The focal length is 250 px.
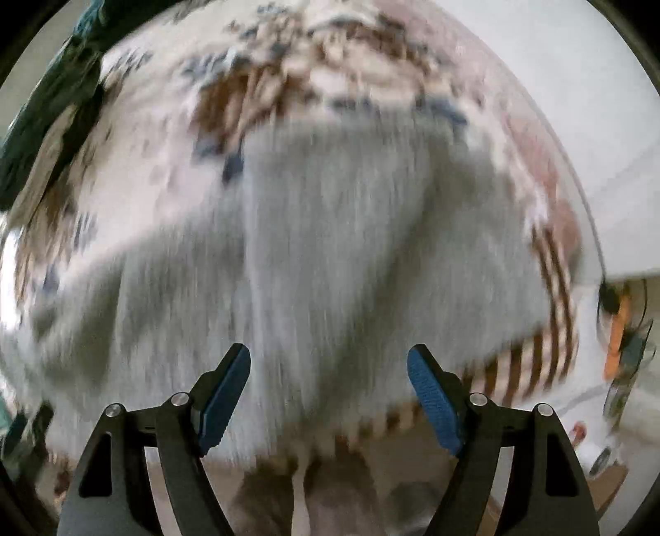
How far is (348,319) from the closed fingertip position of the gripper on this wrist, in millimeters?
51

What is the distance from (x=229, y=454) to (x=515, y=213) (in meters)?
0.34

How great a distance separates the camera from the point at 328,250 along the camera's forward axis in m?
0.18

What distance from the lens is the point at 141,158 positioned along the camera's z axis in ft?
0.57

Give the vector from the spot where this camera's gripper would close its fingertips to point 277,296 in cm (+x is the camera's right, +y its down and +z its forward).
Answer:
(-3.9, -2.5, 4.7)

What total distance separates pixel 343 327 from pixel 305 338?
2.8 centimetres

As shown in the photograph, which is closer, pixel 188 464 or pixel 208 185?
pixel 188 464

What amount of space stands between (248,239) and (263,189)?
40 mm

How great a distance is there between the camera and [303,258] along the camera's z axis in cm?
17.8

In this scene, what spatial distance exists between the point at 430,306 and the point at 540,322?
5.41 inches

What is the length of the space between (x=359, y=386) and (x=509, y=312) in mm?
149

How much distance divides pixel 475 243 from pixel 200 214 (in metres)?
0.23

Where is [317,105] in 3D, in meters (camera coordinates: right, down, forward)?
(-0.012, -0.159, 0.191)

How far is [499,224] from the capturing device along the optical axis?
0.613 ft

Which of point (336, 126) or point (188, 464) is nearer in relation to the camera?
point (188, 464)

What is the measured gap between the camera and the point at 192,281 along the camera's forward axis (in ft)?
0.58

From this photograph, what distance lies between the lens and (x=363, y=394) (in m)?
0.18

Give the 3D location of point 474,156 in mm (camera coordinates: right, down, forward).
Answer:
(137, -117, 191)

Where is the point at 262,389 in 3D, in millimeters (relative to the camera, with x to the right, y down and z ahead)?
(-51, 82, 173)

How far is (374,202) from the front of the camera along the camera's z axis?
18.2 cm

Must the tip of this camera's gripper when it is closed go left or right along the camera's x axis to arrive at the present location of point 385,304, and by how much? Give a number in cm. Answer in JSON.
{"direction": "right", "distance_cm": 3.9}

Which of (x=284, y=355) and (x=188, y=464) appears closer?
(x=188, y=464)

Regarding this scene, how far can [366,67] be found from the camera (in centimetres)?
19.3

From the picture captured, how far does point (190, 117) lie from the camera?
0.18m

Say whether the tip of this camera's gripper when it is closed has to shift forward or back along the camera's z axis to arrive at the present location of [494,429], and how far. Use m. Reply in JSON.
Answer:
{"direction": "back", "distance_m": 0.081}
